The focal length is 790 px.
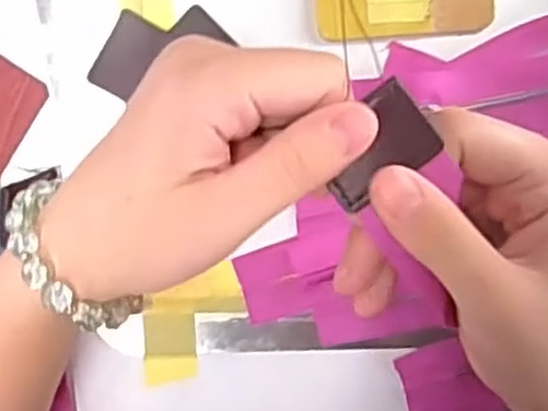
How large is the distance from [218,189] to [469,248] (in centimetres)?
7.4

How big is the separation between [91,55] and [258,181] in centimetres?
14.2

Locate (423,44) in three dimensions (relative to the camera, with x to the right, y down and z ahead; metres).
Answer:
(0.062, -0.067, 0.337)

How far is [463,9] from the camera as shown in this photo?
33.2 cm

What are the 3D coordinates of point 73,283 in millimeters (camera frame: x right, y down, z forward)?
(-64, 25, 250)

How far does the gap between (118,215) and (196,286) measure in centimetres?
12.0

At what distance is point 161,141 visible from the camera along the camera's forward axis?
0.745 feet

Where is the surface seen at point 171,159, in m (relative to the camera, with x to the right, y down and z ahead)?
(-0.029, -0.013, 0.227)

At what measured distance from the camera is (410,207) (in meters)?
0.231

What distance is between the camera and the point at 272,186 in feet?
0.739

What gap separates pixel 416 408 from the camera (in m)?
0.359

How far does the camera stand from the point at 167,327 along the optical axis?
0.352 meters

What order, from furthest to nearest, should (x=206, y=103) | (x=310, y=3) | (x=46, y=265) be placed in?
(x=310, y=3) > (x=46, y=265) > (x=206, y=103)

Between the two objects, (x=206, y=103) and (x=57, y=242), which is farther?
(x=57, y=242)

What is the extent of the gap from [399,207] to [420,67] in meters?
0.123

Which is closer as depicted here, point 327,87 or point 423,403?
point 327,87

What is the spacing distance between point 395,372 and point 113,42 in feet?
0.622

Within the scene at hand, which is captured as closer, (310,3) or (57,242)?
(57,242)

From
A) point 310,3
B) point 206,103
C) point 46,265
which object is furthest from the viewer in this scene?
point 310,3

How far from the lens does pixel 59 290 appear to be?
246mm

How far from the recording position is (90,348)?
35.5 cm

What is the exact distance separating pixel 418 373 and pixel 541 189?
0.466 ft

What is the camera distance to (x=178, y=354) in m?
0.353
